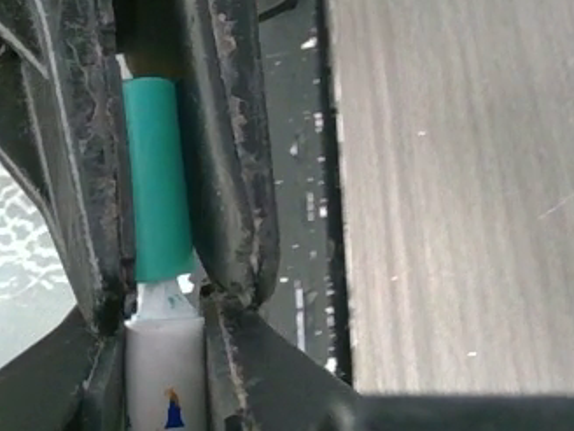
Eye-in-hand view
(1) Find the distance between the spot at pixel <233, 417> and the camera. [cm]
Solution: about 7.7 centimeters
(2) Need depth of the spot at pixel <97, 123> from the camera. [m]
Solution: about 0.096 meters
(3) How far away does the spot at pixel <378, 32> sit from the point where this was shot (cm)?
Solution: about 43.6 centimeters
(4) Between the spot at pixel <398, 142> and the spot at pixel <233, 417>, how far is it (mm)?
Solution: about 336 millimeters
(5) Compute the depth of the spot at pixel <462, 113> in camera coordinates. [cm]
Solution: about 38.6 centimeters
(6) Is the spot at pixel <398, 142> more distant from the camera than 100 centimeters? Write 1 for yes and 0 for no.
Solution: 0
